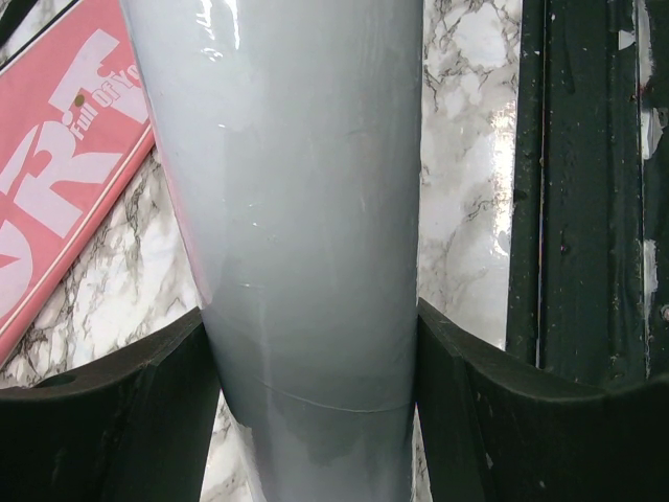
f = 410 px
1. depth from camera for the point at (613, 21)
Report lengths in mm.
310 mm
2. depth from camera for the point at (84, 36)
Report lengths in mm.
370 mm
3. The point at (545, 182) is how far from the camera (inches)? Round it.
12 in
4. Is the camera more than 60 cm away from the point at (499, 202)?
no
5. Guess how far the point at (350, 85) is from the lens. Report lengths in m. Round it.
0.07 m
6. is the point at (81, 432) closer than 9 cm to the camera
yes
